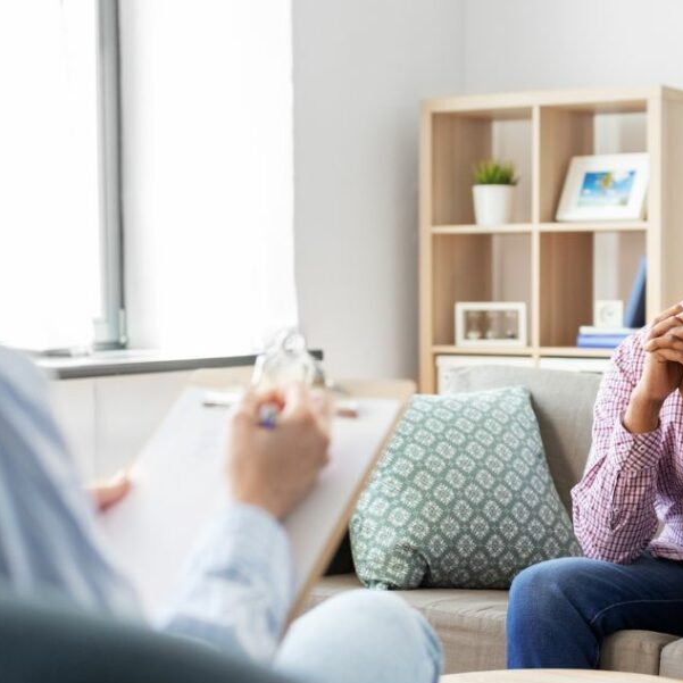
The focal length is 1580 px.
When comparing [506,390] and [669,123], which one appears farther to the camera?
[669,123]

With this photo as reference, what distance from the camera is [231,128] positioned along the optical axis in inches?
168

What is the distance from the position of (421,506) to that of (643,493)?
0.47m

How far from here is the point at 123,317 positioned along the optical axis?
436 centimetres

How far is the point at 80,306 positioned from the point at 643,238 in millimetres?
1864

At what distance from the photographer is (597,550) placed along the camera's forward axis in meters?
2.74

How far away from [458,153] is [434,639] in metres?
3.71

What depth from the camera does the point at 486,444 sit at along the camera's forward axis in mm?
3064

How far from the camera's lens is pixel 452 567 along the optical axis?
2.99 meters

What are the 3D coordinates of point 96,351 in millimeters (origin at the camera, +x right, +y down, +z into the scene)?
(-653, 27, 4186)

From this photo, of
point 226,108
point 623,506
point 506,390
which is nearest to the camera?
point 623,506

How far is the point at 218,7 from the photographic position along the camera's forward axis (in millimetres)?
4268

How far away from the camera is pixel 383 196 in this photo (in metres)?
4.71

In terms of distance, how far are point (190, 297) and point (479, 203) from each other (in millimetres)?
981

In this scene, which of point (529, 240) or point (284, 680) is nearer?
point (284, 680)

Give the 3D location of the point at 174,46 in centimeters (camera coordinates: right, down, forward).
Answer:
(-45, -80, 429)

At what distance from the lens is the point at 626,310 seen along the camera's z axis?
15.1 ft

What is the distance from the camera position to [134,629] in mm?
662

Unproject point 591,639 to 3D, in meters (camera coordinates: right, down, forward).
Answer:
(0.41, 0.49, 2.59)

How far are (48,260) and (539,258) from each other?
5.25 ft

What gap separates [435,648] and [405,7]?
12.3 feet

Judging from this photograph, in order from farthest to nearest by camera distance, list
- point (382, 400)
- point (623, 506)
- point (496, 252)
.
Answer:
point (496, 252)
point (623, 506)
point (382, 400)

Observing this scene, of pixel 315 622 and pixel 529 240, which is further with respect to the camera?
pixel 529 240
